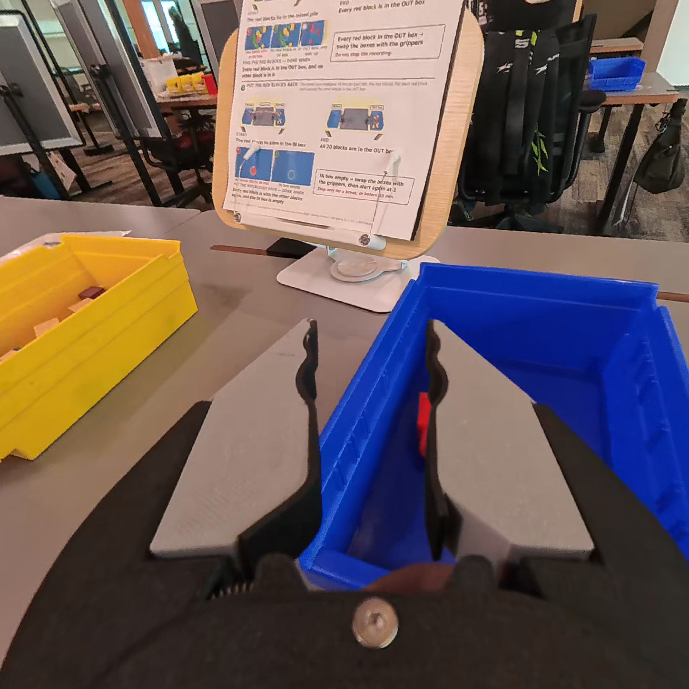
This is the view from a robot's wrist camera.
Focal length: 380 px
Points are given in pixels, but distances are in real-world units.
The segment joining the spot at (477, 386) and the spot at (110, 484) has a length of 0.38 m.
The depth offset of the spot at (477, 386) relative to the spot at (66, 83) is -4.91 m.
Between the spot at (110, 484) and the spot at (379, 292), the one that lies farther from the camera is the spot at (379, 292).
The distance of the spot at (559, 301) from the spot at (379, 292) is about 0.25 m.
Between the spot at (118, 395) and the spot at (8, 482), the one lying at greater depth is the spot at (118, 395).
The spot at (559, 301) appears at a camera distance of 0.35 m.
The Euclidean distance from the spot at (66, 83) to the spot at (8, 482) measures 6.36 m.
